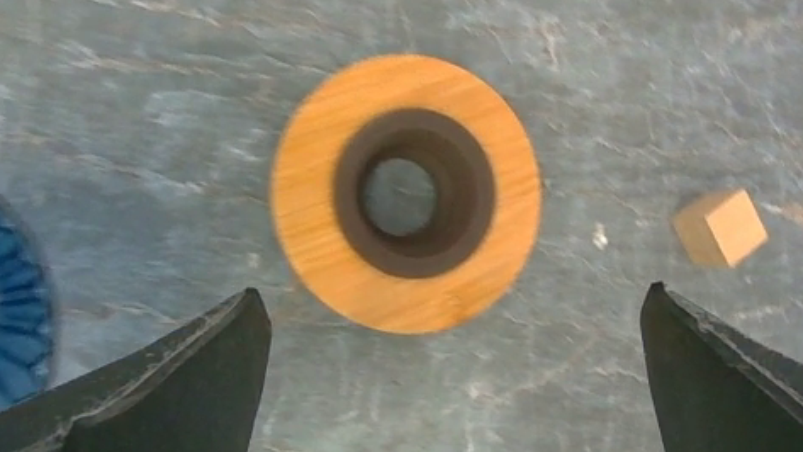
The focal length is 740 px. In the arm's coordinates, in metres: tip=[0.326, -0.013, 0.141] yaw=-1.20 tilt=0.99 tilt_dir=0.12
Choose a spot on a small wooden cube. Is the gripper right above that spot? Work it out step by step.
Small wooden cube: at (717, 225)
Going straight down, the gripper lands at: (340, 289)
Offset right in the image ≈ 0.159 m
Offset up in the image ≈ 0.026 m
Image right, in the arm's axes = (cos(yaw), sin(yaw)) = (cos(-1.20), sin(-1.20)) = (0.362, -0.932)
Image up, in the arm's axes = (-sin(yaw), cos(yaw)) = (0.932, 0.362)
Move = offset right * image right + offset up * image up = 0.159 * (0.362, -0.932) + 0.026 * (0.932, 0.362) = (0.082, -0.139) m
Target = tip + move = (0.326, -0.013) + (0.082, -0.139) = (0.408, -0.152) m
Distance to move = sqrt(0.082^2 + (-0.139)^2) = 0.161 m
Lined up (within 0.02 m)? 0.161 >= 0.02, so no
